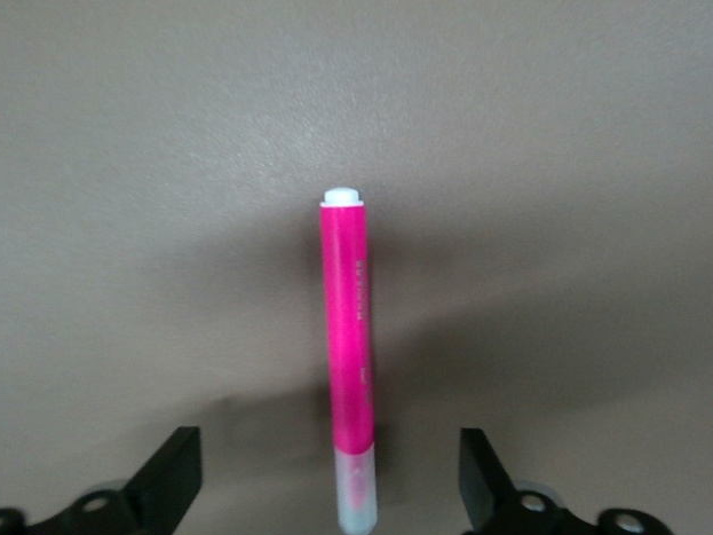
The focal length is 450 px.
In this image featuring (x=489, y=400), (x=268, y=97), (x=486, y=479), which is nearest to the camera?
(x=486, y=479)

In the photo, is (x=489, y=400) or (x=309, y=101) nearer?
(x=309, y=101)

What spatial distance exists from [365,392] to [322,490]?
0.053 metres

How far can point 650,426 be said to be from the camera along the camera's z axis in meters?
0.177

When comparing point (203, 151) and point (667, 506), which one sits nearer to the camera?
point (203, 151)

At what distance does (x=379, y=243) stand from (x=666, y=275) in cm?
11.1

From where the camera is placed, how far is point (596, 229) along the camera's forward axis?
0.537 ft

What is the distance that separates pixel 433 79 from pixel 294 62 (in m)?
0.048

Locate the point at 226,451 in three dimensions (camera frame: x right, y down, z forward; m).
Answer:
(-0.052, 0.073, 0.175)

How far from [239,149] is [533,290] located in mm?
120

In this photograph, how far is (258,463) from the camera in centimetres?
17.6

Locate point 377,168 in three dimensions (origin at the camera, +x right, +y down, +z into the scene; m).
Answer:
(0.007, -0.035, 0.158)

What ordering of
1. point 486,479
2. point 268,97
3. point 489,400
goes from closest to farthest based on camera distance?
point 486,479
point 268,97
point 489,400

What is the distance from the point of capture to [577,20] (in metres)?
0.152

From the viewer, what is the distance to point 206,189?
158 mm

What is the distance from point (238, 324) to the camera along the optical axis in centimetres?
16.6

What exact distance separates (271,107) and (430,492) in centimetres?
16.1

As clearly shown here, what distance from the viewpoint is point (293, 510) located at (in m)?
0.180

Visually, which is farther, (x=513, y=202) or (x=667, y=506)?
(x=667, y=506)

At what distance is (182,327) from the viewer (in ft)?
0.545

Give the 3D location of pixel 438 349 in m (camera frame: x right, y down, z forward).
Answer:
(0.032, 0.032, 0.170)

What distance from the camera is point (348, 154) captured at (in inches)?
6.19

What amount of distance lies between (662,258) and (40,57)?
233mm
